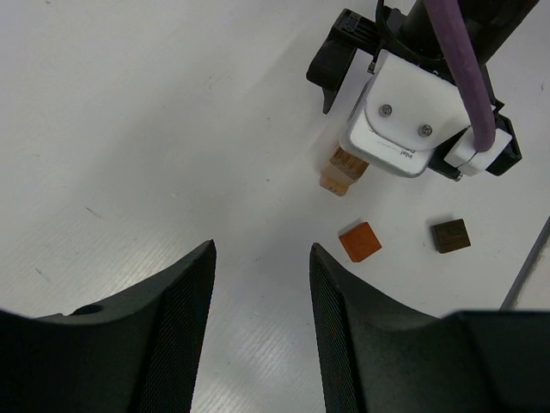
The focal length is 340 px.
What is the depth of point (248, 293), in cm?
31.1
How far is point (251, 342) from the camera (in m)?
0.304
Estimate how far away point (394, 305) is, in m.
0.082
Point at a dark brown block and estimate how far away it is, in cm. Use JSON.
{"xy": [451, 237], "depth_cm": 34.2}
